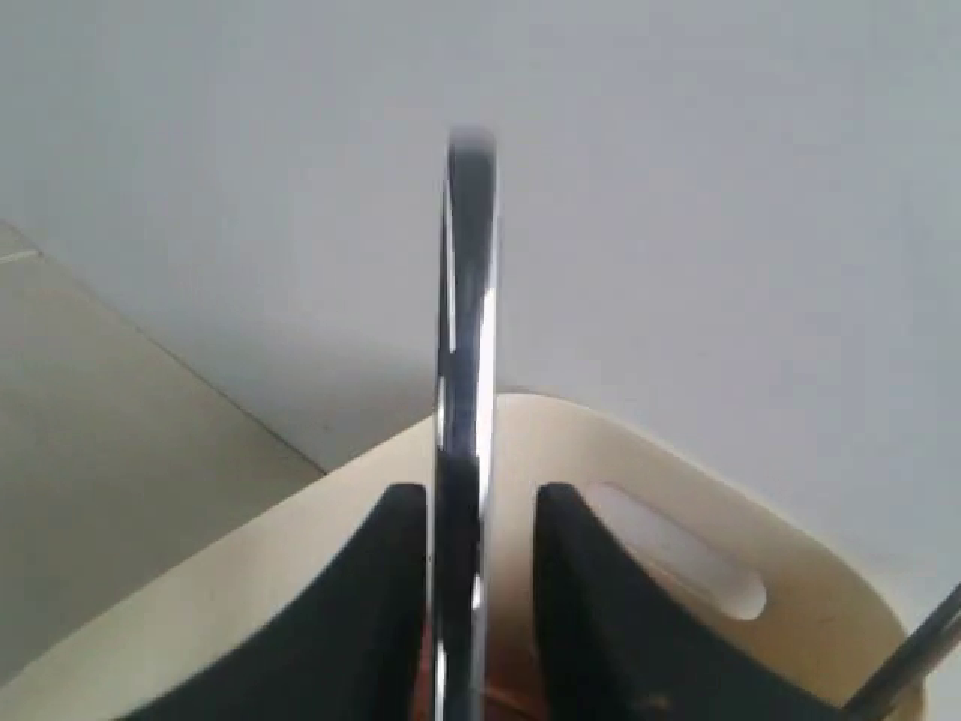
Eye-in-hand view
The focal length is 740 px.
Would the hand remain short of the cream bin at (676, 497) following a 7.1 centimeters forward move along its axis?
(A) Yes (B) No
(A)
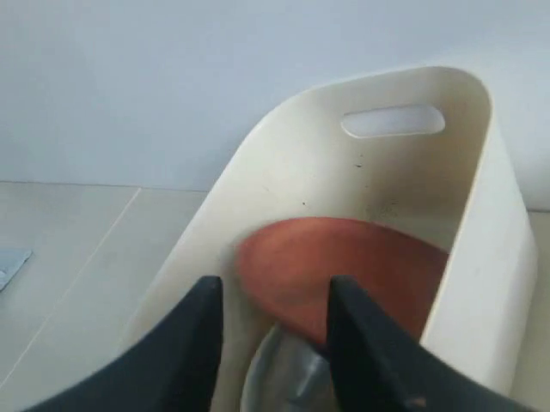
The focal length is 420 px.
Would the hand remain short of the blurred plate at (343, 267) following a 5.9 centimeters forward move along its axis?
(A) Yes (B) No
(A)
